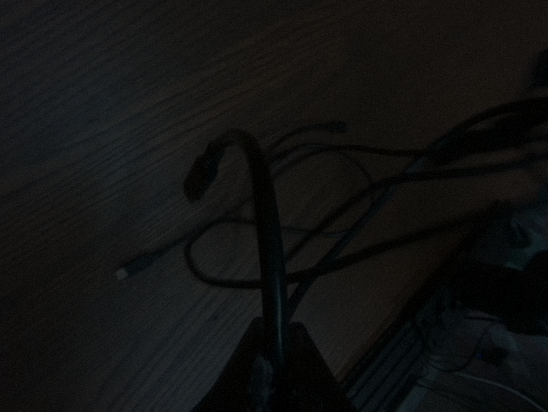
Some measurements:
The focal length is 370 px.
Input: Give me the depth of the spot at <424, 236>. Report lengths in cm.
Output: 48.6 cm.
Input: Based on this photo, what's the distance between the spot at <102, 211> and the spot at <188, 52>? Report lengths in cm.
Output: 15.9 cm.
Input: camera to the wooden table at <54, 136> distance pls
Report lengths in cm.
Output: 29.2 cm.
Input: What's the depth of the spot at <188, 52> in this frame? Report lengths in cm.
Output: 33.8 cm.
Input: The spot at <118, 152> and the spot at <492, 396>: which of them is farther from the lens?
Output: The spot at <492, 396>.
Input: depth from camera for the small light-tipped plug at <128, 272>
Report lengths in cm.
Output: 31.9 cm.
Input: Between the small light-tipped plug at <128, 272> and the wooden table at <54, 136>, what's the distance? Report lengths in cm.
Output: 12.3 cm.
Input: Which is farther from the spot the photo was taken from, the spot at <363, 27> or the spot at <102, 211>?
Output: The spot at <363, 27>.
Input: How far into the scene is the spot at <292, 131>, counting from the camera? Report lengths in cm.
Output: 39.0 cm.
